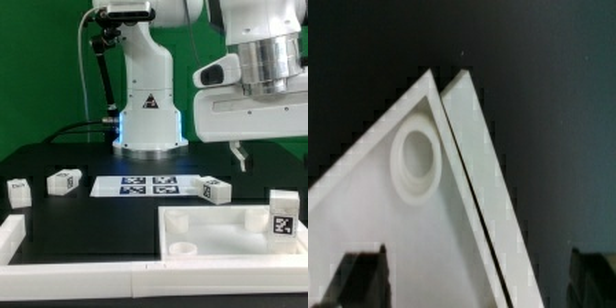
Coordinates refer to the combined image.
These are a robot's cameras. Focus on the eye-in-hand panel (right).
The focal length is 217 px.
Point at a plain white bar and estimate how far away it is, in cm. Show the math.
Location: (480, 179)
Edges: (475, 197), (506, 187)
Apparent span = √((506 − 475)² + (197 − 187)²) = 33 px
Physical span ≈ 2.3 cm
Depth = focal length × physical span / apparent span = 217 × 2.3 / 33 = 15.1 cm
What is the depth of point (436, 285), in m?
0.183
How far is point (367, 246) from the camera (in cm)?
17.0
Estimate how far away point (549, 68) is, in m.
0.178
